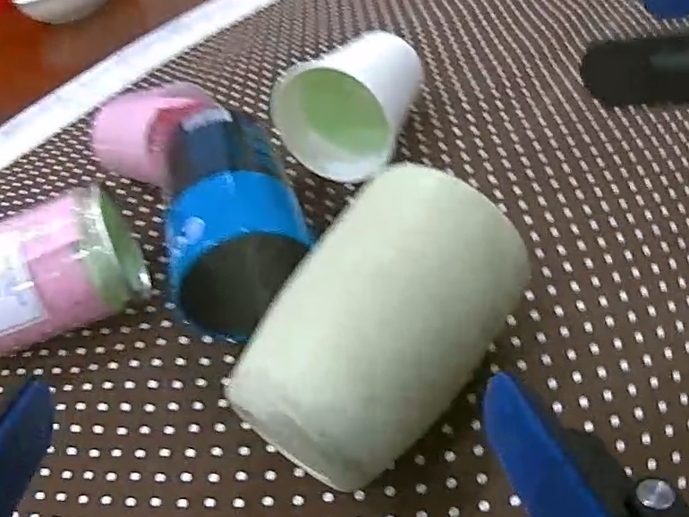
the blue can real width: 6.3 centimeters
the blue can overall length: 11.6 centimeters
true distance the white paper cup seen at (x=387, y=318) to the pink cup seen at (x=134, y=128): 21.5 centimeters
